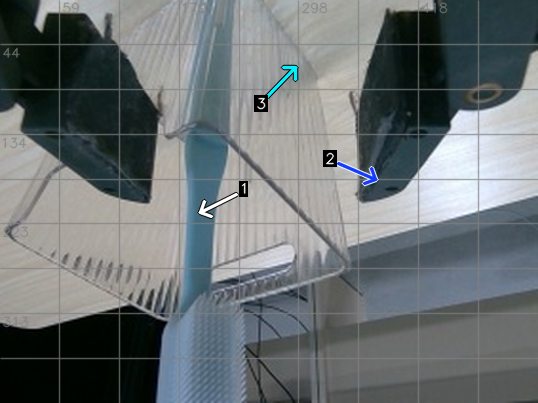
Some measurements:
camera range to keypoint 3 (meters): 0.196
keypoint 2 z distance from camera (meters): 0.090
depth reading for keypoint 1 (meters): 0.113
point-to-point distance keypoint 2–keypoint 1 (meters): 0.048
